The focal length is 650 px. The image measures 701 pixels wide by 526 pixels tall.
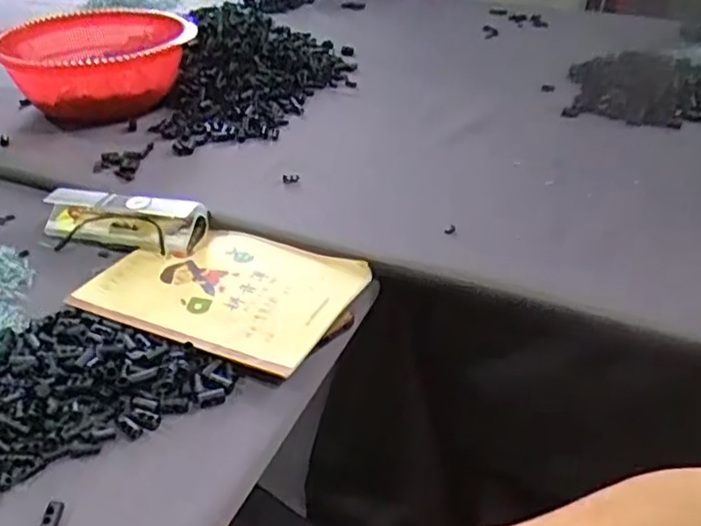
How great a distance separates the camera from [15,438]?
40.8cm

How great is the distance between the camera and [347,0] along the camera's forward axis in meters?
1.31

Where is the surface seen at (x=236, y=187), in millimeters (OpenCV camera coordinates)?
(-123, -82, 704)

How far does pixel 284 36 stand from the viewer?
0.96 m

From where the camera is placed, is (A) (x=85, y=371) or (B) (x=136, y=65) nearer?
(A) (x=85, y=371)

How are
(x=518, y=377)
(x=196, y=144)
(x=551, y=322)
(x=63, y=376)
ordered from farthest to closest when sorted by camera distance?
(x=196, y=144) > (x=518, y=377) > (x=551, y=322) > (x=63, y=376)

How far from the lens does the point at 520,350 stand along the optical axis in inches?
21.15

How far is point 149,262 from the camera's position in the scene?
0.57 meters

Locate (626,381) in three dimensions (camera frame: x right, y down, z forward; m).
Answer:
(0.212, 0.091, 0.507)

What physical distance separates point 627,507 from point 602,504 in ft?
0.04

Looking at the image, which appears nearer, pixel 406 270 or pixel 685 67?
pixel 406 270

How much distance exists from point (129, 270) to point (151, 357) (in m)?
0.12

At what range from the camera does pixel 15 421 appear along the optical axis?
0.41 metres

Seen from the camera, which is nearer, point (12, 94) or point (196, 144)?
point (196, 144)

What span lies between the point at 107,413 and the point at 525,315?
12.31 inches

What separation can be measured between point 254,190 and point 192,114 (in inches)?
6.92

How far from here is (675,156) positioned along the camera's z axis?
82.2 centimetres

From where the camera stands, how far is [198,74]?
862mm

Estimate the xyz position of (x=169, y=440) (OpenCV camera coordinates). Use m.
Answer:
(-0.117, 0.115, 0.417)

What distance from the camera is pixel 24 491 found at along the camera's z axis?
1.255 ft

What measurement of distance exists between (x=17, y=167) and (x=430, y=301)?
0.49 meters

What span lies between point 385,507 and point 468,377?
9.81 inches

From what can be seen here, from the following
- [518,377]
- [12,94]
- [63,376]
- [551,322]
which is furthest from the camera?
[12,94]
